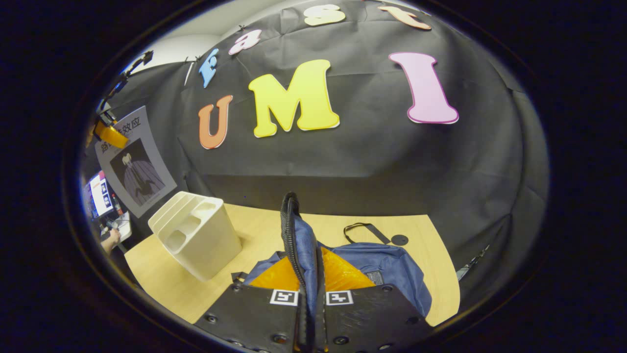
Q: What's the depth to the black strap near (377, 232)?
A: 444 mm.
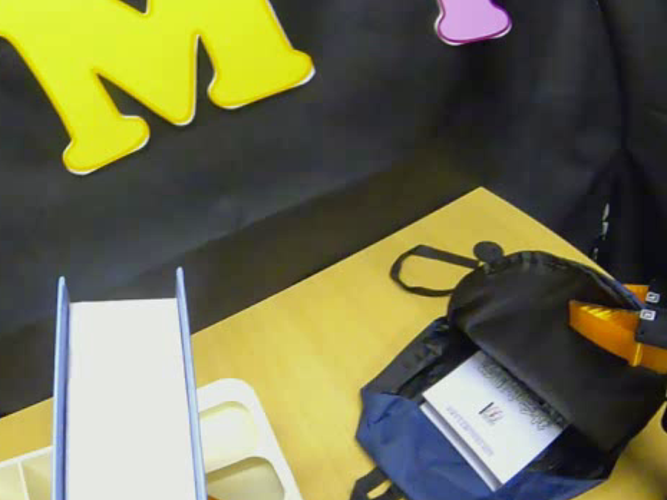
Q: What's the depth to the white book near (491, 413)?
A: 461 mm.
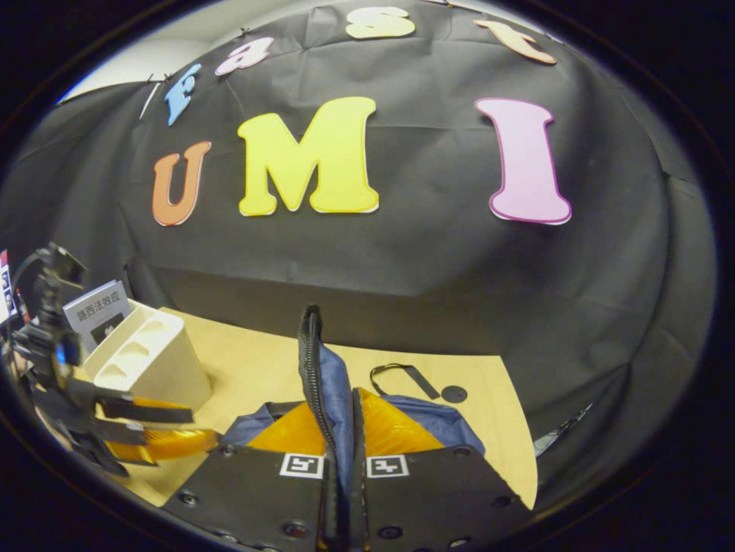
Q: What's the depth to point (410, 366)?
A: 508 mm.
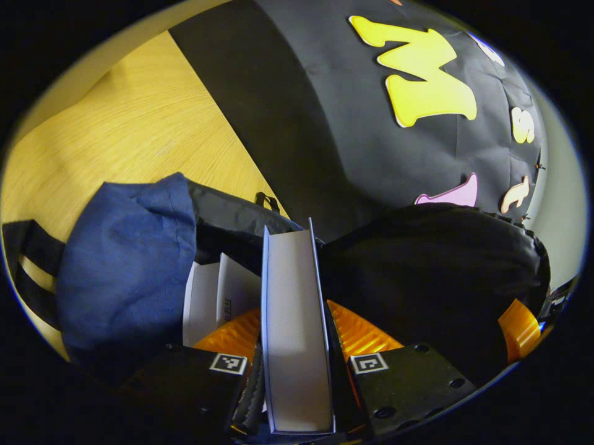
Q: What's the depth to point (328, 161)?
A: 422 mm.
